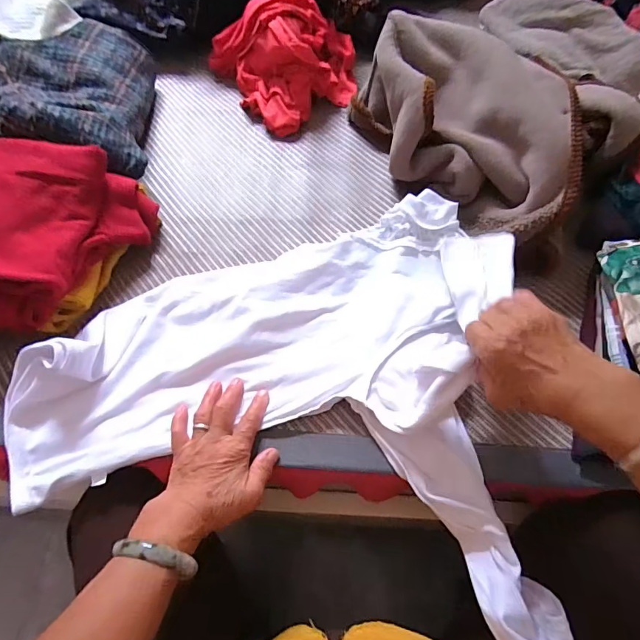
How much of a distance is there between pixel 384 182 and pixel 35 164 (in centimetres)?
47.0

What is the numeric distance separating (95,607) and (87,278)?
37.1cm

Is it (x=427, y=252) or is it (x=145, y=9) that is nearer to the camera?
(x=427, y=252)

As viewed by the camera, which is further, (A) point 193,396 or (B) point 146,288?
(B) point 146,288

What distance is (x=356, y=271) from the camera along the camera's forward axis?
0.579 meters

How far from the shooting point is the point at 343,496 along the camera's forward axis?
55.4cm

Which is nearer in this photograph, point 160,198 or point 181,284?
point 181,284

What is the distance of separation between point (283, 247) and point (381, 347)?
0.682 ft

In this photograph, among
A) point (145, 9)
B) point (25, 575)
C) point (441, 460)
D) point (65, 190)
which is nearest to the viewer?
point (441, 460)

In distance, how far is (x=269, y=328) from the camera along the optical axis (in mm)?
536

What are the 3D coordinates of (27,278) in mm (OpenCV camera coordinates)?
(-326, -46, 491)

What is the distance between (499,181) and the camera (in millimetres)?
588

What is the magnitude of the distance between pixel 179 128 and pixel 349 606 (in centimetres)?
95.7

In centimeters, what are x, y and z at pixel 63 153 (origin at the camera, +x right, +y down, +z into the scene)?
(-31.5, -20.4, 53.8)

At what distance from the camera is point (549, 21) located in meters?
0.787

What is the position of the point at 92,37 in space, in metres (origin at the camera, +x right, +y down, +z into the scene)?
(-0.350, -0.436, 0.675)

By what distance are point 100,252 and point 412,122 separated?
0.444m

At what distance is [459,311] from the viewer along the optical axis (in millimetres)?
500

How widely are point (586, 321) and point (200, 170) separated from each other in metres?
0.601

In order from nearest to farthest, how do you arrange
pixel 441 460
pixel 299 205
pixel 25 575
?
pixel 441 460 < pixel 299 205 < pixel 25 575

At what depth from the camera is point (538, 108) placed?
0.568 m

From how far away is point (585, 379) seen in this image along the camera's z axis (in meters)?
0.327

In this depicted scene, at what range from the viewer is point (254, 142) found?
0.736m
